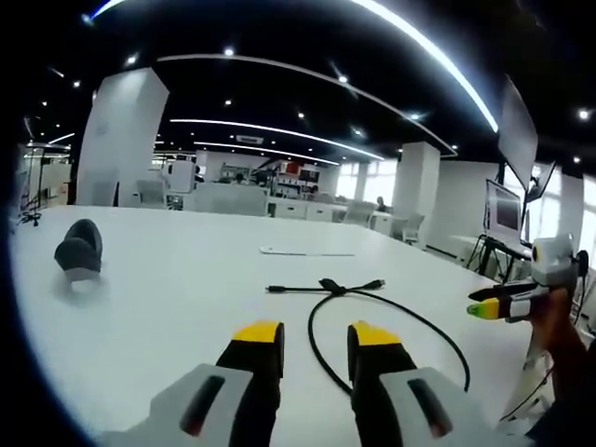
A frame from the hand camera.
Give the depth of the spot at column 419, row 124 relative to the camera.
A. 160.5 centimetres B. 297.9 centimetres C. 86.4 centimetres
B
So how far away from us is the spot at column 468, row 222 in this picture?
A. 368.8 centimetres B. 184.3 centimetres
A
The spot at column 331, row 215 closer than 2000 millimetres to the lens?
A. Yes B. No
B
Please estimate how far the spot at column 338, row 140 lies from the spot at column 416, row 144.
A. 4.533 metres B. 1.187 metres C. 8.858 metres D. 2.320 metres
D
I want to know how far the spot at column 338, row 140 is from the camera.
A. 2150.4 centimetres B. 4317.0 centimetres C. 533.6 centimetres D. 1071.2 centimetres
C
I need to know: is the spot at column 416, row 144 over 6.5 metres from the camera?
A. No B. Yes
A
